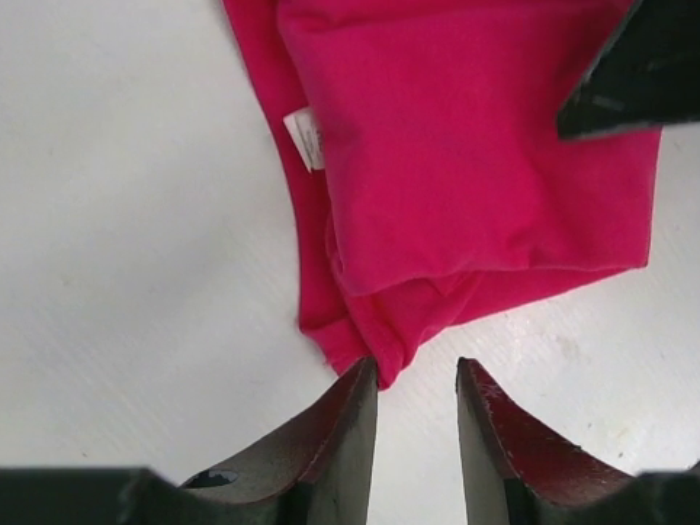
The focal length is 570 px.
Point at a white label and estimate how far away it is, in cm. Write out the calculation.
Location: (299, 122)
Endpoints: (296, 112), (317, 168)
Span in the image = sqrt((317 - 296)**2 + (168 - 112)**2) = 60 px
Actual span ~ 2.6 cm
Distance from the camera = focal length * actual span / span in the image = 570 * 2.6 / 60 = 24.7 cm
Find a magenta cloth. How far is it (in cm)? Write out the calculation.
Location: (436, 60)
Endpoints: (285, 168), (657, 147)
Span in the image = sqrt((657 - 285)**2 + (168 - 147)**2) = 373 px
Actual span ~ 17.7 cm
Distance from the camera = focal length * actual span / span in the image = 570 * 17.7 / 373 = 27.0 cm
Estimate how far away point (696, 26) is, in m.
0.198
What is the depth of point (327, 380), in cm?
29.0
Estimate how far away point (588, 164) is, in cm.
26.6
